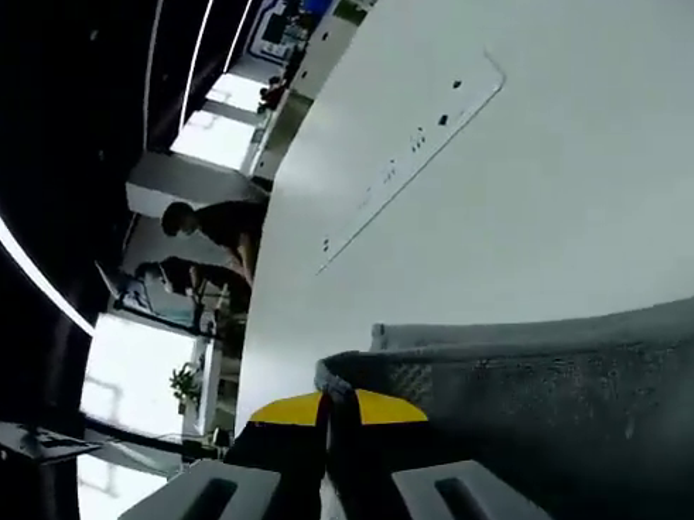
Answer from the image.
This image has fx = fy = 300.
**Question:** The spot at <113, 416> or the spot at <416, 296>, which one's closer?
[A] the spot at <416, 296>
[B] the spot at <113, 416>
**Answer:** [A]

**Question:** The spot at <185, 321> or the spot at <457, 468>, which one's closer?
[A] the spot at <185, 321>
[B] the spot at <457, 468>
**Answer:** [B]

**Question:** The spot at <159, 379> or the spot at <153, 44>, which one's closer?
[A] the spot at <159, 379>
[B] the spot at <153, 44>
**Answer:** [B]

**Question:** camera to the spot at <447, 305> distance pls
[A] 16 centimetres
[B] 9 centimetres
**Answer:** [A]

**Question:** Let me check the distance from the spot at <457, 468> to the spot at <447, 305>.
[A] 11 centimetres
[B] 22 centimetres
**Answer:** [A]

